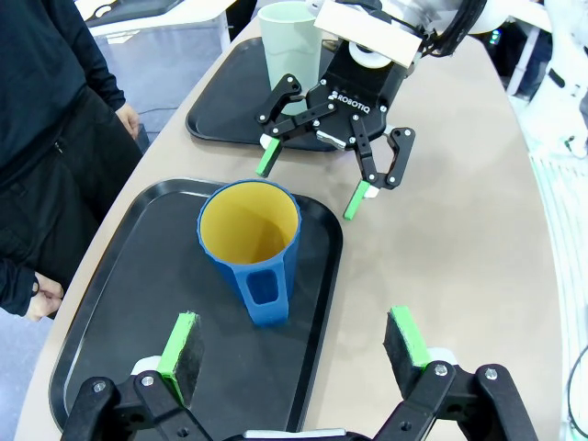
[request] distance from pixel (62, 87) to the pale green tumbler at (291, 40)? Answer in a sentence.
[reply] The Euclidean distance from pixel (62, 87) to the pale green tumbler at (291, 40) measures 35.2 cm.
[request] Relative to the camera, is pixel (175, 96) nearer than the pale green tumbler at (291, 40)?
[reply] No
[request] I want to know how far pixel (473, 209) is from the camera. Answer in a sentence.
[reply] The camera sees pixel (473, 209) at a depth of 39.2 cm.
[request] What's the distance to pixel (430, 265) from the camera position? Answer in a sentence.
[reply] Along the camera's viewing axis, pixel (430, 265) is 35.1 cm out.
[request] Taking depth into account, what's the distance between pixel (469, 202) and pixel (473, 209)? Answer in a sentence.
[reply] The segment joining pixel (469, 202) and pixel (473, 209) has a length of 1.2 cm.
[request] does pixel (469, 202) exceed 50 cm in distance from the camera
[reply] No
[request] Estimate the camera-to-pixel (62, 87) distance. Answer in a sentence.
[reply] Pixel (62, 87) has a depth from the camera of 38.8 cm.
